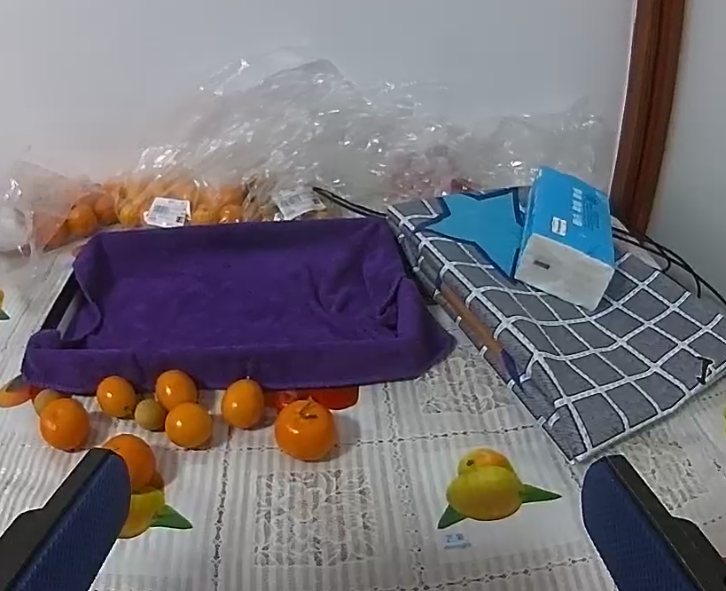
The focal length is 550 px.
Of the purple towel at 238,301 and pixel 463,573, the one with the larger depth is the purple towel at 238,301.
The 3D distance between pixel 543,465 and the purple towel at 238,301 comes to 12.3 in.
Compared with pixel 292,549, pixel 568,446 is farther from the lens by 2.1 in.
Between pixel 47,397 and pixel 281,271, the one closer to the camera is pixel 47,397.
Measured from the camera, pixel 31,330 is 18.7 in away.
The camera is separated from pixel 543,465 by 14.3 in.
